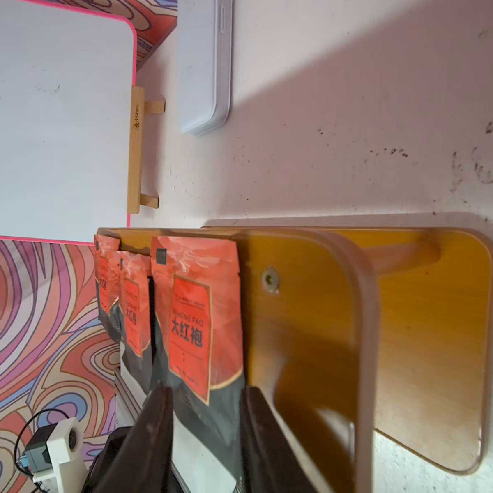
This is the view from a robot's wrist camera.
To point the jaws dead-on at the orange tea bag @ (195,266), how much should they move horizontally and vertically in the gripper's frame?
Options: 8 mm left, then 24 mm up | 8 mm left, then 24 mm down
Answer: 8 mm left, then 24 mm up
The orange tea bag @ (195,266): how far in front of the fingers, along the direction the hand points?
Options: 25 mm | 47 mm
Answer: 47 mm
